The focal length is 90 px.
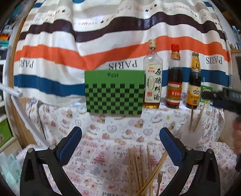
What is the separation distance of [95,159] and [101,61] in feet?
1.117

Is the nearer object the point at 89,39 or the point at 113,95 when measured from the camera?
the point at 113,95

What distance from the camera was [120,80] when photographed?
24.7 centimetres

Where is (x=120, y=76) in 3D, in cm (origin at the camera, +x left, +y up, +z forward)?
(0.0, 6.4, 24.4)

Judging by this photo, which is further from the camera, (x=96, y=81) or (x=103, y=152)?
(x=103, y=152)

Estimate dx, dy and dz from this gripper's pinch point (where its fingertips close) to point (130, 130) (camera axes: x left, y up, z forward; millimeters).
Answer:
(-38, -70, 184)

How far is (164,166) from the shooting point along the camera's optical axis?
212 millimetres

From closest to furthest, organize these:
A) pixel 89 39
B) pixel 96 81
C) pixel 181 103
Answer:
pixel 96 81, pixel 89 39, pixel 181 103

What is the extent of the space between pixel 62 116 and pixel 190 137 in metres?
0.475

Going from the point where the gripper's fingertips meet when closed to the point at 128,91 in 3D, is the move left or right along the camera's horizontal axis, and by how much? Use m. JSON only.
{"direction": "right", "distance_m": 0.024}

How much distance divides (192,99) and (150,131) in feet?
0.718

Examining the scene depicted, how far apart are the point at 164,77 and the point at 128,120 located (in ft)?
0.691

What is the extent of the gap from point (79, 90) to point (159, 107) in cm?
31.2

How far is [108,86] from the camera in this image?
0.253 metres

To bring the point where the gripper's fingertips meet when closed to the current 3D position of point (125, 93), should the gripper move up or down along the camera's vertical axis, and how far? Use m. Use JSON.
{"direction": "up", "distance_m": 0.055}

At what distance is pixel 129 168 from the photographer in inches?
8.54

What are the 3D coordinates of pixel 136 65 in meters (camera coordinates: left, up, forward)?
(-0.069, 0.149, 0.365)

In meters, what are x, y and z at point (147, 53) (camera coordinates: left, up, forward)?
(-0.114, 0.200, 0.340)

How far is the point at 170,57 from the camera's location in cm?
29.2

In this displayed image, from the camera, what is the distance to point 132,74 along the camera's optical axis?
9.46 inches

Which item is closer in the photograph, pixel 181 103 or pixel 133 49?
pixel 133 49

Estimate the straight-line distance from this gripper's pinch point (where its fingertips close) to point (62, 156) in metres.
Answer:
0.090

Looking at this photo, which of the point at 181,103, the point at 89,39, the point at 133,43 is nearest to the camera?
the point at 89,39

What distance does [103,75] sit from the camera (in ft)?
0.803

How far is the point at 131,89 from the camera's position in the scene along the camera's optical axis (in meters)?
0.253

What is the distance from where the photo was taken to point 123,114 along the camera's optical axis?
29.7cm

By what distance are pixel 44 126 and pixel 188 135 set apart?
59.5 cm
